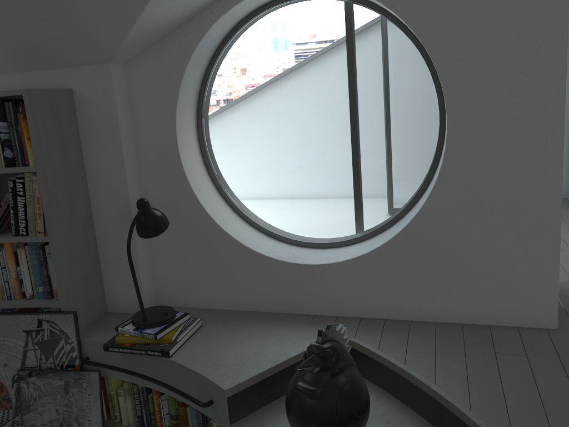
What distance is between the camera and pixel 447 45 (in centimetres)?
230

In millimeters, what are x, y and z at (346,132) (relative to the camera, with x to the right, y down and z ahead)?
(2859, -3049, 22728)

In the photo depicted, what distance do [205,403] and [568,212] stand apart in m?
3.82

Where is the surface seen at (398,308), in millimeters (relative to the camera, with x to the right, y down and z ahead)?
(612, 590, 2641)

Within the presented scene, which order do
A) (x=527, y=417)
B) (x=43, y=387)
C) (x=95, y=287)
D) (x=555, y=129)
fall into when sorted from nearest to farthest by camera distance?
(x=527, y=417), (x=555, y=129), (x=43, y=387), (x=95, y=287)

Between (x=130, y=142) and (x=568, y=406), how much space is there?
2.46m

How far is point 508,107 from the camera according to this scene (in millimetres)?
2279

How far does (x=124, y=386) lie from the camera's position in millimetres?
2711

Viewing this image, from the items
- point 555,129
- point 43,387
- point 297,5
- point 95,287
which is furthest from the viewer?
point 297,5

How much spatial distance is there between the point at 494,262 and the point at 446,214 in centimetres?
34

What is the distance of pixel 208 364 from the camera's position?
2.35 metres

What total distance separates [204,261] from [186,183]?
476 millimetres

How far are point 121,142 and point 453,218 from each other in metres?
1.83

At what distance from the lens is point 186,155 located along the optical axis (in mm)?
2906

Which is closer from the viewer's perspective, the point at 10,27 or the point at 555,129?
the point at 555,129

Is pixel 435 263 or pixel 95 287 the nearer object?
pixel 435 263

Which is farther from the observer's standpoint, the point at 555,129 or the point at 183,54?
the point at 183,54

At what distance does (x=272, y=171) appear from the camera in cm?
2325

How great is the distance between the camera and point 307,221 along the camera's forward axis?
2209 cm

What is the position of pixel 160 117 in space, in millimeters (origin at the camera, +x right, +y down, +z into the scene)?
(-707, -463, 2815)

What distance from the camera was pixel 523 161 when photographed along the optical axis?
2.31 meters

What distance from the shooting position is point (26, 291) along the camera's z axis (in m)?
2.79

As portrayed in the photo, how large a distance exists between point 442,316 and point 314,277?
71 cm
